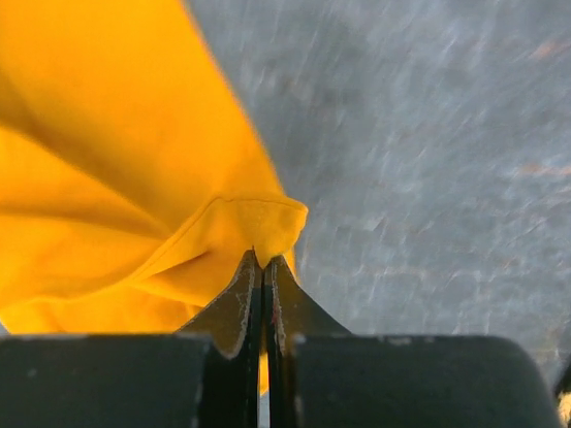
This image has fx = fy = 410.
Query: How far back from the lens is the spot at pixel (545,100)?
A: 234 millimetres
B: 787 millimetres
C: 351 millimetres
D: 526 millimetres
Result: C
Query: The spot at pixel (530,259) and the spot at pixel (91,40): distance?
A: 119 millimetres
B: 218 millimetres
C: 399 millimetres
Result: C
Query: Could you estimate how far the spot at pixel (346,239) is from the camera?
A: 643 millimetres
B: 152 millimetres
C: 313 millimetres
D: 1324 millimetres
Result: C
